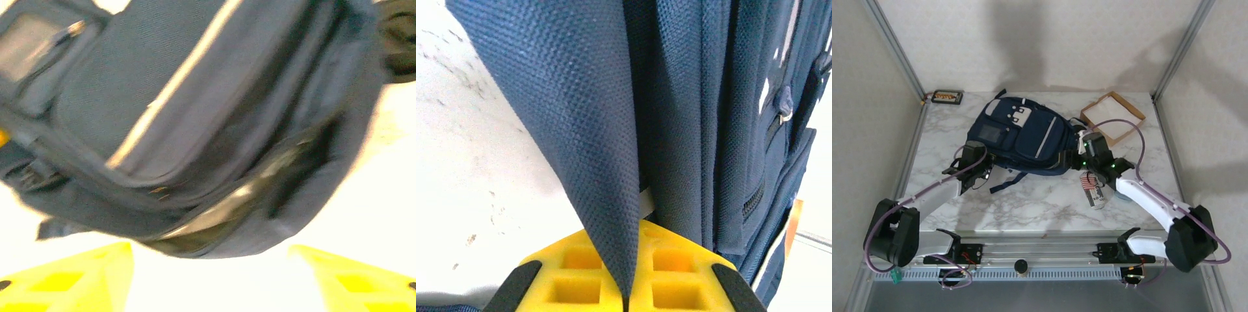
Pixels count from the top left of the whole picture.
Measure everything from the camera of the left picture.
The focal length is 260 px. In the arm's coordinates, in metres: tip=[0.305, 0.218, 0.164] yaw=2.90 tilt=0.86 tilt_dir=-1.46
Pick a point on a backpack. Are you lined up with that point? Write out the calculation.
Backpack: pixel (194, 98)
Spot straight below the gripper: (274, 255)
Offset right in the picture ≈ -0.034 m
Offset up in the picture ≈ 0.110 m
Picture right, in the arm's axes = (cos(yaw), sin(yaw)) = (cos(2.90), sin(2.90)) = (-0.971, 0.239)
Picture up, in the arm's axes = (-sin(yaw), cos(yaw)) = (-0.239, -0.971)
Move = offset right × picture right + offset up × picture up = -0.034 × (-0.971, 0.239) + 0.110 × (-0.239, -0.971) = (0.007, -0.115) m
Target = tip + move = (0.305, 0.218) + (0.007, -0.115) = (0.312, 0.103) m
Length of the move = √(0.007² + (-0.115)²) = 0.115 m
Lined up (within 0.02 m)? 0.115 ≥ 0.02, so no
